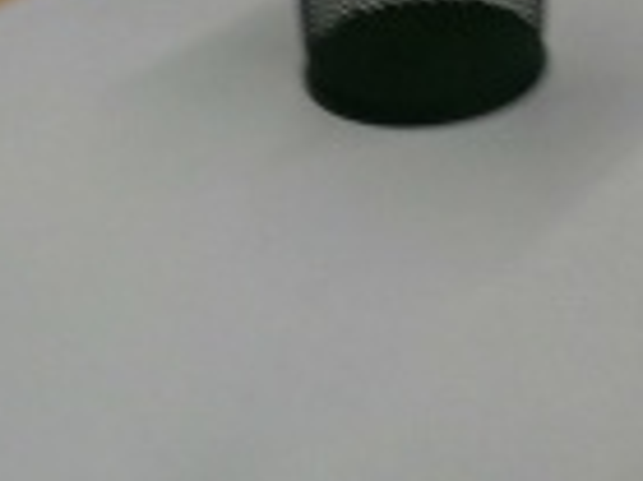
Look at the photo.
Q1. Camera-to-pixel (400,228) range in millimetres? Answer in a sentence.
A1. The depth of pixel (400,228) is 283 mm.

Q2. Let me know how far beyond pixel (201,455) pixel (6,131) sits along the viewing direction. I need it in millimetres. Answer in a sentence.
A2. The depth of pixel (6,131) exceeds that of pixel (201,455) by 131 mm.

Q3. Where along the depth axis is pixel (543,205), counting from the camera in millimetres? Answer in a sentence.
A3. The z-distance from the camera to pixel (543,205) is 285 mm.

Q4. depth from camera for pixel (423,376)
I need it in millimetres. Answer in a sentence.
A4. The camera sees pixel (423,376) at a depth of 235 mm.

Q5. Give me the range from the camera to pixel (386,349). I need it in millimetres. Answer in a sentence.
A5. Pixel (386,349) is at a depth of 244 mm.

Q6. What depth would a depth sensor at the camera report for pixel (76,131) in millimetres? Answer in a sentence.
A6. Pixel (76,131) has a depth from the camera of 345 mm.

